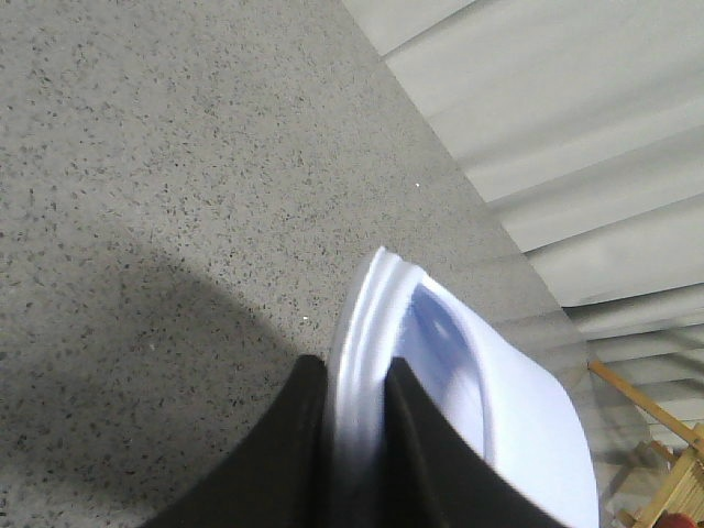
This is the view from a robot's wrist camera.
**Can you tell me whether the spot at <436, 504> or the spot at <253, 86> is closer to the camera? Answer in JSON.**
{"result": "spot at <436, 504>"}

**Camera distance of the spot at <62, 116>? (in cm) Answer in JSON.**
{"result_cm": 23.6}

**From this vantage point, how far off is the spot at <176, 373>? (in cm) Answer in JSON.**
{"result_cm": 24.9}

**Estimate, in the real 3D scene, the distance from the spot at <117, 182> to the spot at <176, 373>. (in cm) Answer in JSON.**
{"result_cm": 9.2}

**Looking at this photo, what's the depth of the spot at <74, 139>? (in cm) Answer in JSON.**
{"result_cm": 23.8}

